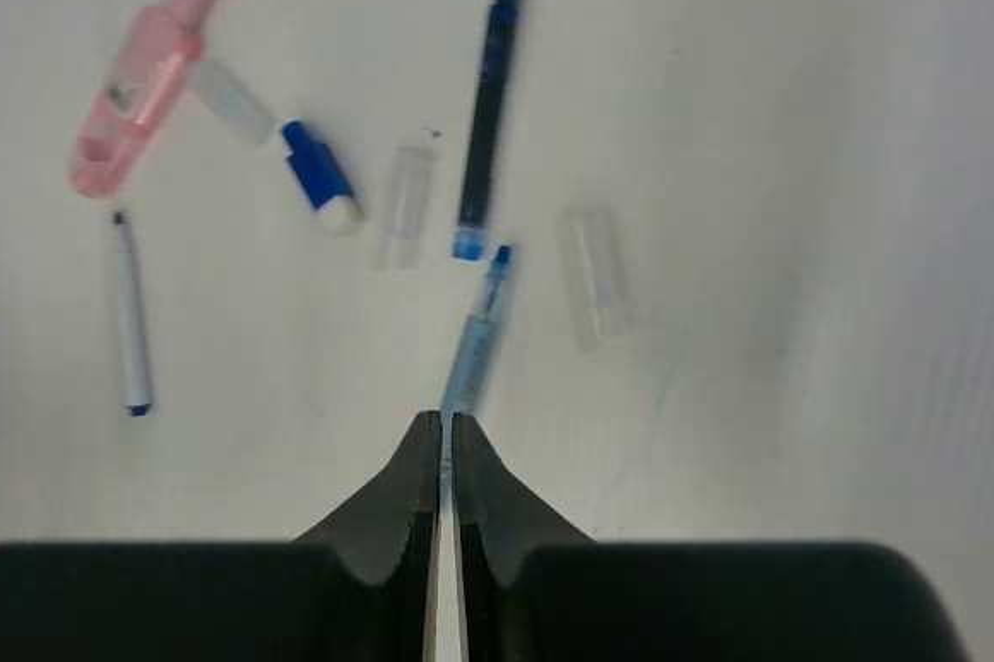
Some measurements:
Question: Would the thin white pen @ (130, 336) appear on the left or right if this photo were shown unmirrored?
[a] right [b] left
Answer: [b]

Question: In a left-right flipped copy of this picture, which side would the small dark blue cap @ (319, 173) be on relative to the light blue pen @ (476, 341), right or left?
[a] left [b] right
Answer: [b]

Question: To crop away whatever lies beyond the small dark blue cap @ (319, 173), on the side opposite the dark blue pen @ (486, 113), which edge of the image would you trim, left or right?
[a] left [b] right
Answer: [a]

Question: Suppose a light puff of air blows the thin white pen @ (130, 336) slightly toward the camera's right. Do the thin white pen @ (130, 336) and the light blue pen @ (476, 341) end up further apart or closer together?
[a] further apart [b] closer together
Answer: [b]

